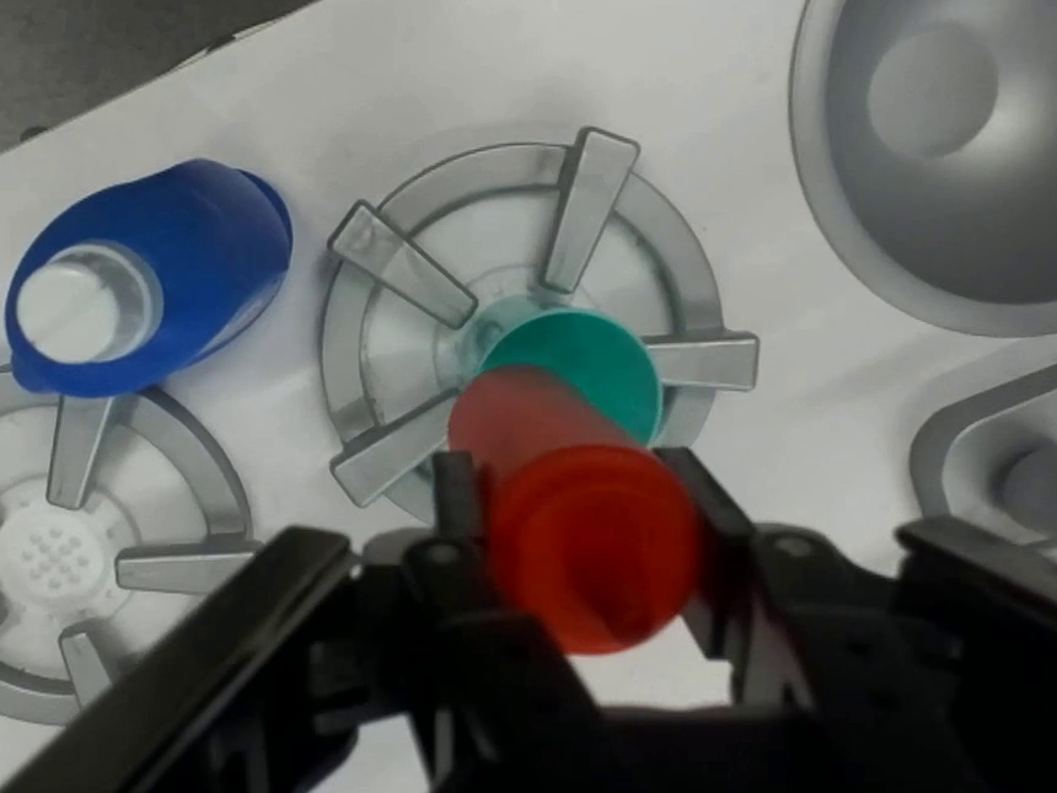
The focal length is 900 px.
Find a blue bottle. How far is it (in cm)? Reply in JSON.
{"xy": [148, 278], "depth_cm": 18.8}
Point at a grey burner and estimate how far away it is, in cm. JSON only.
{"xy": [27, 600], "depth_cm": 30.9}
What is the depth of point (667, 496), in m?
0.146
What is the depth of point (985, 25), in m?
0.290
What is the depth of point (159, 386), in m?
0.303
